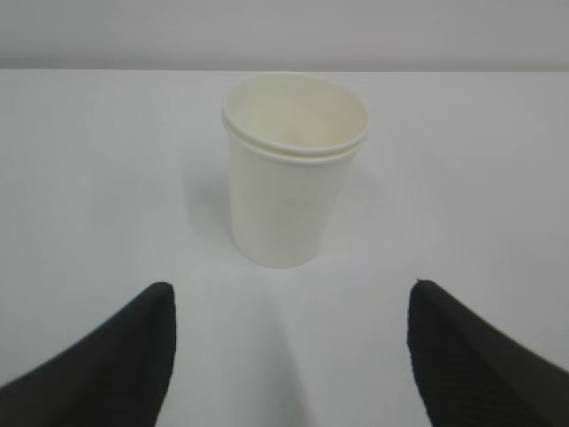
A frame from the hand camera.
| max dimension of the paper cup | 10.7 cm |
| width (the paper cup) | 5.8 cm |
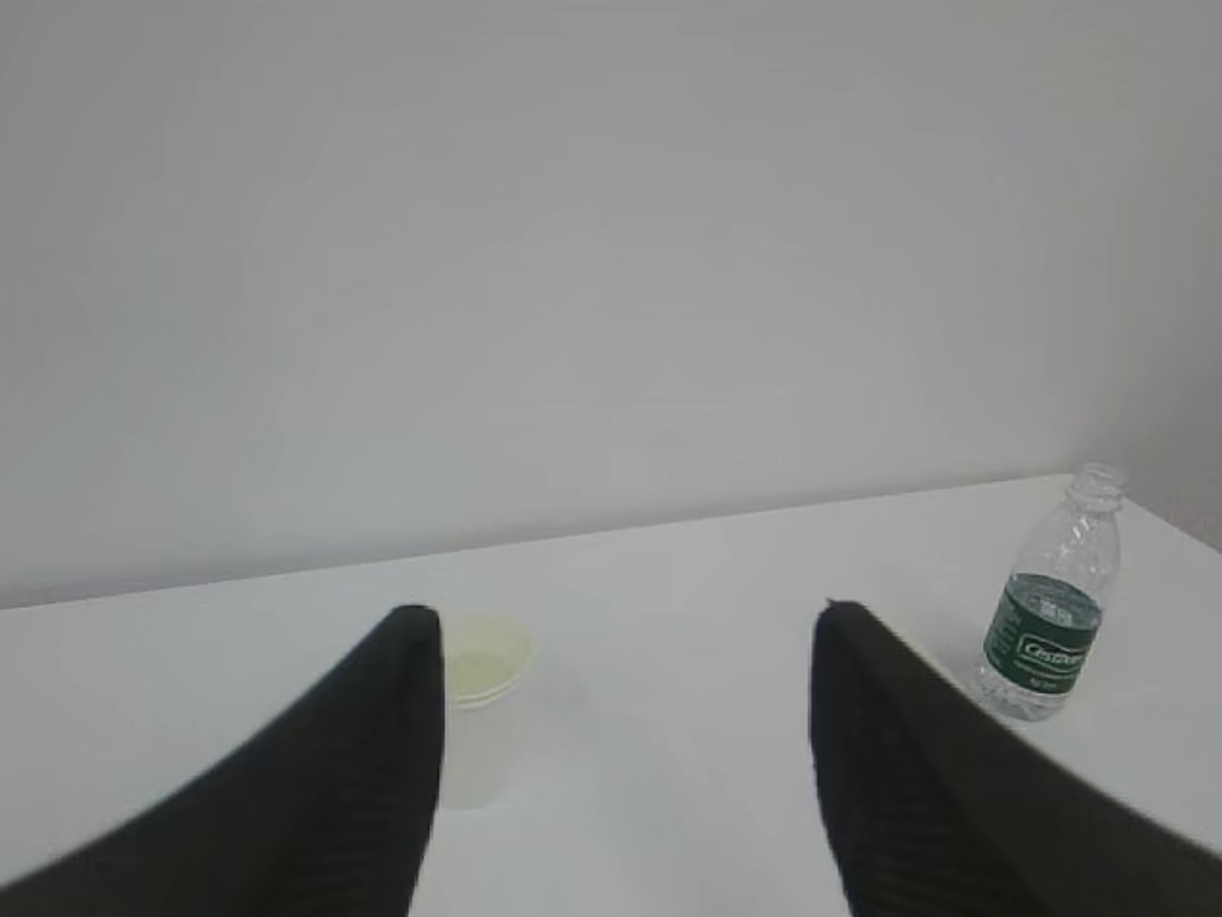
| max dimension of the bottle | 17.3 cm |
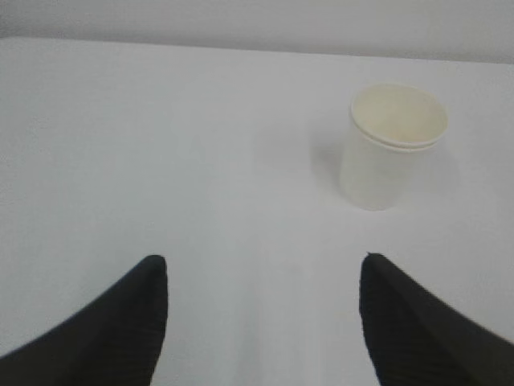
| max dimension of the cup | 10.1 cm |
